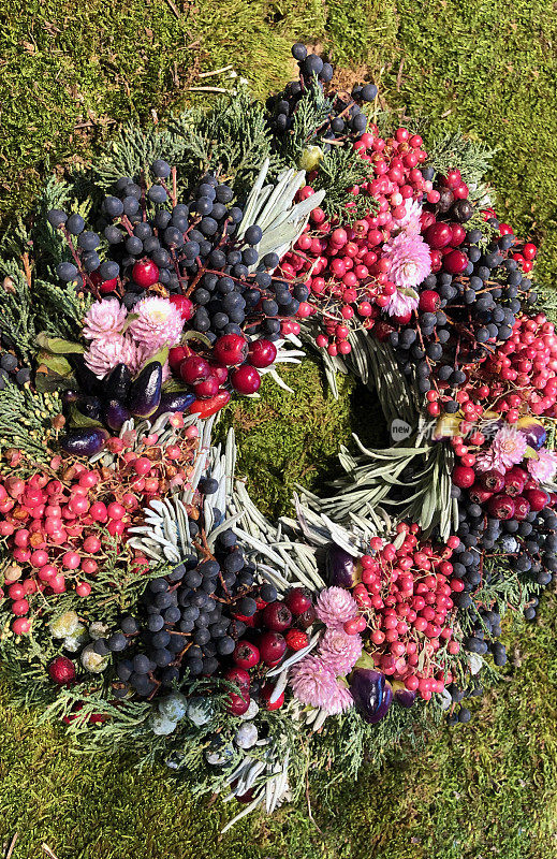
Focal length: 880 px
So how far away from us is the cluster of red berries @ column 358, row 244 in this picture, in inches? Round it. 18
Which is nearer to us in this shot, the spot at pixel column 283, row 472 or the pink strawflower @ column 319, row 686? pink strawflower @ column 319, row 686
What depth would a depth sensor at the camera report for the spot at pixel column 527, row 163, in inches? Round it. 22
Would you say the spot at pixel column 436, row 29 is behind the spot at pixel column 5, row 597, depth-wise, from the camera's view? Yep
Measure the straight-line distance from the pink strawflower @ column 319, row 686 to the cluster of red berries @ column 358, row 244. [inches] Round it. 9
Judging from the image, how far is the spot at pixel column 283, row 472 from the spot at pixel column 5, row 597, in inches? Round it. 7
